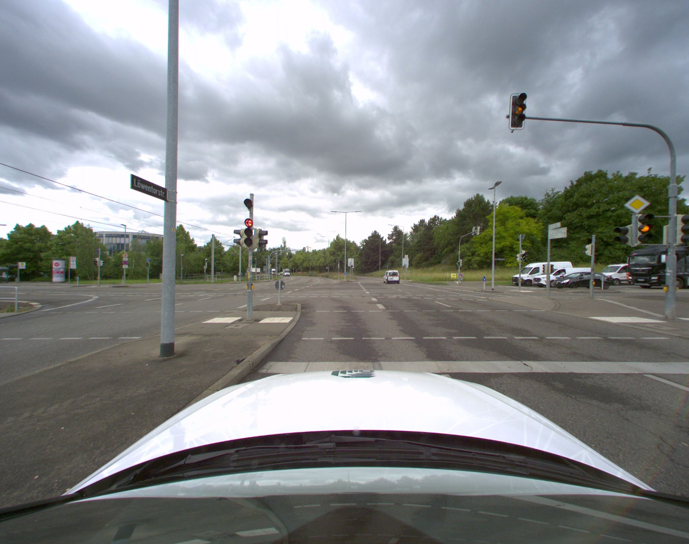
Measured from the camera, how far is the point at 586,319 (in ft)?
25.9

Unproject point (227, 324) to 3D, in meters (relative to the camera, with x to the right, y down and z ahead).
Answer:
(-3.31, 1.48, 7.56)

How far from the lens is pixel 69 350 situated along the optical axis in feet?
17.7

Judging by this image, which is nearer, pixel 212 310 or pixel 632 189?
pixel 212 310

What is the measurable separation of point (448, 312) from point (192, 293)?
62.7ft

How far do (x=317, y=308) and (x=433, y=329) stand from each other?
5.41 m

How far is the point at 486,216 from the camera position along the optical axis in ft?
157

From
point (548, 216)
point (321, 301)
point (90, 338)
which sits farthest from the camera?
point (548, 216)

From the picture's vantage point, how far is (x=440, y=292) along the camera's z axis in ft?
63.2

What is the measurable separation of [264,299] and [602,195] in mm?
53379

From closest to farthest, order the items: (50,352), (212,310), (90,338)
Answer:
1. (50,352)
2. (90,338)
3. (212,310)

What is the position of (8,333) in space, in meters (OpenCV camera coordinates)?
(-8.76, 1.59, 7.04)

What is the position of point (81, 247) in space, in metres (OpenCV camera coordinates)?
(-44.94, -4.15, 45.90)

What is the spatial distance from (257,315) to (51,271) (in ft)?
229

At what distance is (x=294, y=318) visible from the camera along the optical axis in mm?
8529

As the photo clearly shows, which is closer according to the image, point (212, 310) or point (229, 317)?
point (229, 317)

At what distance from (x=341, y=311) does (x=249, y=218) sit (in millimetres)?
4583

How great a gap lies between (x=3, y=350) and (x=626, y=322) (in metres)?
14.9

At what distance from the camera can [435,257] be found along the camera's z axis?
69426 mm

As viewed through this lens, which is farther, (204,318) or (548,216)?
(548,216)

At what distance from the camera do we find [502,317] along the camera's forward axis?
8.50m

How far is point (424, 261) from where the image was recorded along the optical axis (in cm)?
6981

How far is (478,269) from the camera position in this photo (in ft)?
155
